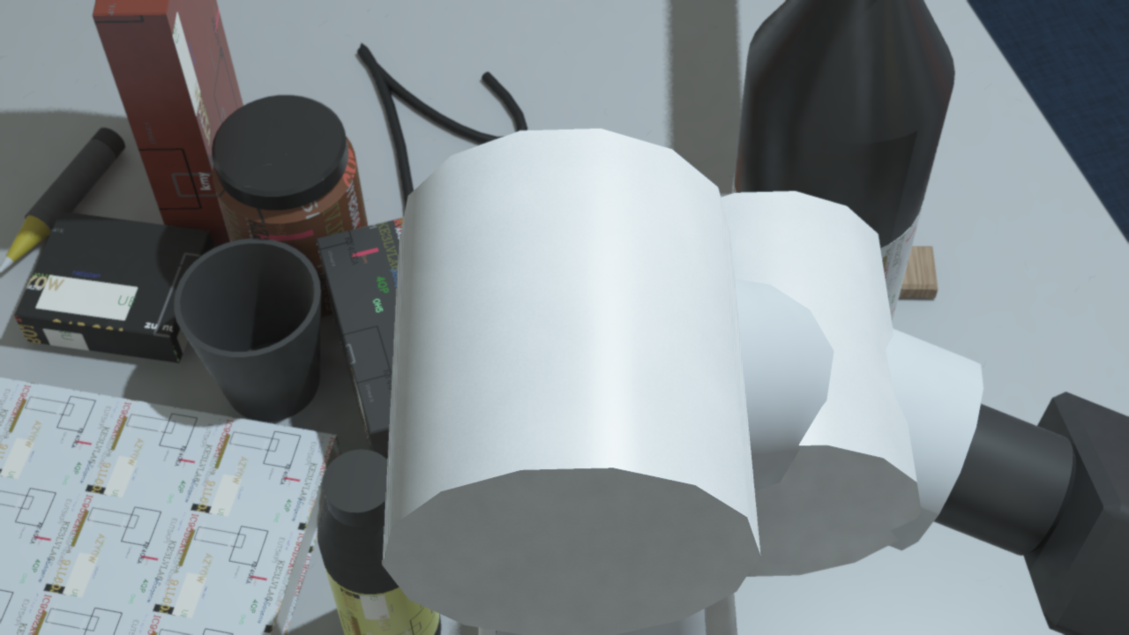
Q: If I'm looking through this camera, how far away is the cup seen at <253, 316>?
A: 88.2 cm.
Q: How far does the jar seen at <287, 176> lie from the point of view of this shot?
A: 82.7 cm.
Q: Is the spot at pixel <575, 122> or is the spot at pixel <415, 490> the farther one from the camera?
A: The spot at pixel <575, 122>.
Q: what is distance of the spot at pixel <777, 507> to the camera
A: 59.4 cm.
